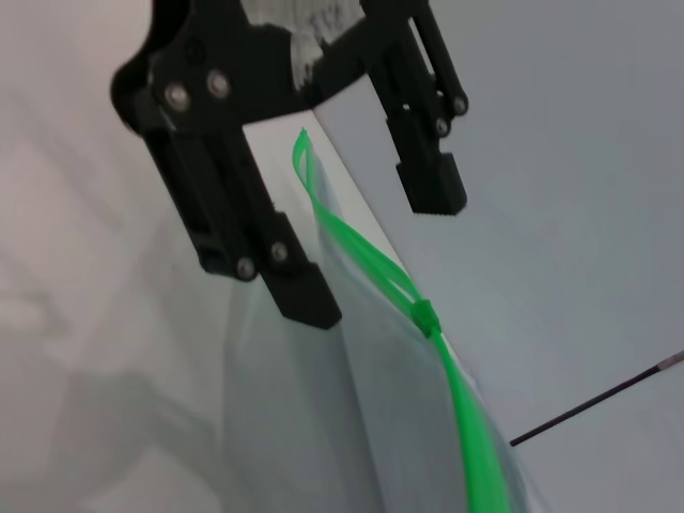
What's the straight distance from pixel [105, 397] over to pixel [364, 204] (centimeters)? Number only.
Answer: 27.8
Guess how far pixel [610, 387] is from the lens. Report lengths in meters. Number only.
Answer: 0.408
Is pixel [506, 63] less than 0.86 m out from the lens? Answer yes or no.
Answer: yes
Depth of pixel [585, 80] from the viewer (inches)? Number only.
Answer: 15.8
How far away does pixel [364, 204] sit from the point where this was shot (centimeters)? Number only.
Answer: 50.6
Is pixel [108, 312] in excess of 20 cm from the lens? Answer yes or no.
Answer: yes
